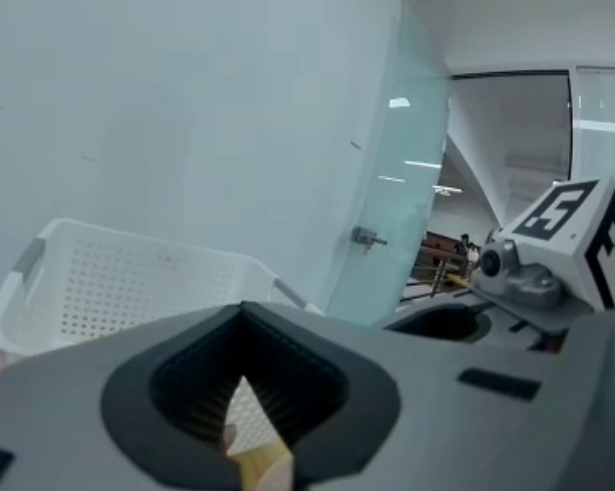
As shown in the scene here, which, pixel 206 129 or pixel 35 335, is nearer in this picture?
pixel 35 335

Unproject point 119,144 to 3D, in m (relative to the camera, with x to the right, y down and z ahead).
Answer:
(-0.499, -0.256, 0.496)

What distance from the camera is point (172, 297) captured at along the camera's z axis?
399 mm

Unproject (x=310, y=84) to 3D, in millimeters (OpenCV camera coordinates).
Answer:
(41, -623, 842)

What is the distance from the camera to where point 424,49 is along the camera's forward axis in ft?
3.924

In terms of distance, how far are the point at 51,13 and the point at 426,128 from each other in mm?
1829

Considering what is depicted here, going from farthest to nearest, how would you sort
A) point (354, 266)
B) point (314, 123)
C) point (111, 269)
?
point (354, 266) → point (314, 123) → point (111, 269)

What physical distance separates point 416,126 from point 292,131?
86.5cm

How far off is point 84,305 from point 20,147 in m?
0.488

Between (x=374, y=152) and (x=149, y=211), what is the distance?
3.637 ft

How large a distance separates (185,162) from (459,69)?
2041mm

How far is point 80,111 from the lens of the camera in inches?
15.38

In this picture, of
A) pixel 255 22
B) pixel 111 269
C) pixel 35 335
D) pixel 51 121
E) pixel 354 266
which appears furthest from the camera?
pixel 354 266

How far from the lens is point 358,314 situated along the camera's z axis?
147.7 cm

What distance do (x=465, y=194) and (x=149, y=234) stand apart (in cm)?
531.4

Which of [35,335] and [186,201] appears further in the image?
[186,201]

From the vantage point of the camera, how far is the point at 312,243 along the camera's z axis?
115.2 centimetres

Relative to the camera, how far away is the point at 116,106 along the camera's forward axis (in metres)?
0.449

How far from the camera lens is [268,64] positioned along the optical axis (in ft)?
2.281

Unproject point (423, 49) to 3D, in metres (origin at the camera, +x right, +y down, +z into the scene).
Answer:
(0.775, -1.101, 1.182)

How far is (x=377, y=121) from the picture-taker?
119.4 cm

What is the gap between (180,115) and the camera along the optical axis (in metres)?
0.575

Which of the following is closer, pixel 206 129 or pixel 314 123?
pixel 206 129
